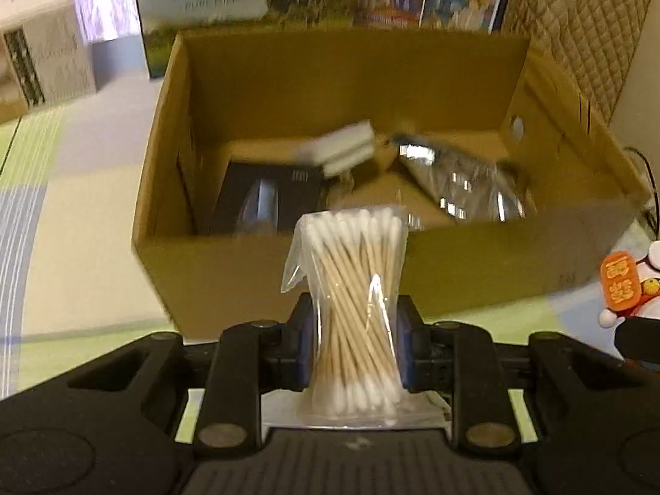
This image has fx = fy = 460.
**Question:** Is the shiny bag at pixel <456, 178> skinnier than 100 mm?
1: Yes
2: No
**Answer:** 1

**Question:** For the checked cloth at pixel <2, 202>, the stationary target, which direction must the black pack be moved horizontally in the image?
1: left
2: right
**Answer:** 1

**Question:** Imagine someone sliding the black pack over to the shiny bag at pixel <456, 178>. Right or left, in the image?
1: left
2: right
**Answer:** 2

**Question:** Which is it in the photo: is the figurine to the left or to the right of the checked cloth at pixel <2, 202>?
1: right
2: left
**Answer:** 1

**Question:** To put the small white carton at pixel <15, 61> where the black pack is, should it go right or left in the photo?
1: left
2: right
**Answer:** 2

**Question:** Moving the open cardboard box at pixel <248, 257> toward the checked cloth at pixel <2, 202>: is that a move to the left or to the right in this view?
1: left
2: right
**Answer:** 1

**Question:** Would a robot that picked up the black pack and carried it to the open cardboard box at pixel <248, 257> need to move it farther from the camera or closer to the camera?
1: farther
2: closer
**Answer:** 2

